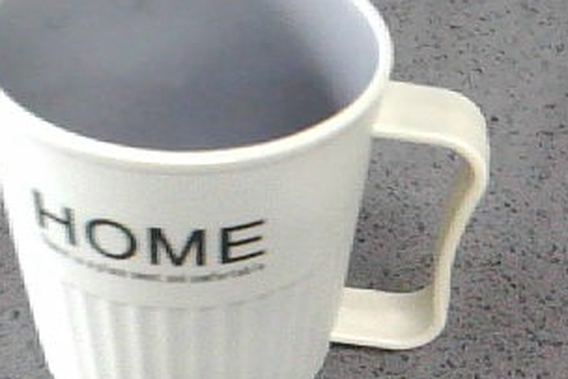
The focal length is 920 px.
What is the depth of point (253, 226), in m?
0.18
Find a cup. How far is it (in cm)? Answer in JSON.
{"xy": [185, 174], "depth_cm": 16.2}
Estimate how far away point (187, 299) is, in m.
0.19
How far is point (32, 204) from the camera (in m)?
0.18
